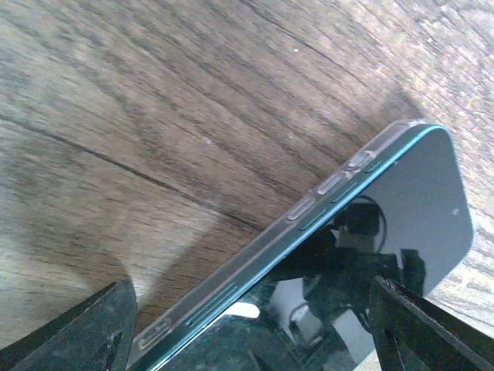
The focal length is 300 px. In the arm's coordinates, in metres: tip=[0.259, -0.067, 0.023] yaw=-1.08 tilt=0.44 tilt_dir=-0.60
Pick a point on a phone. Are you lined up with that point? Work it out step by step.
Phone: pixel (370, 255)
Where the gripper would land: (249, 294)
Error right in the image ≈ 0.050 m
Error up in the image ≈ 0.004 m
Image right, in the arm's axes = (cos(yaw), sin(yaw)) = (cos(-1.08), sin(-1.08)) = (0.471, -0.882)
Image up, in the arm's axes = (-sin(yaw), cos(yaw)) = (0.882, 0.471)
Move = error right × image right + error up × image up = 0.050 × (0.471, -0.882) + 0.004 × (0.882, 0.471) = (0.027, -0.042) m
Target = tip + move = (0.259, -0.067) + (0.027, -0.042) = (0.286, -0.109) m
Distance to move = √(0.027² + (-0.042)²) = 0.050 m
Lined up (within 0.02 m)? 0.050 ≥ 0.02, so no
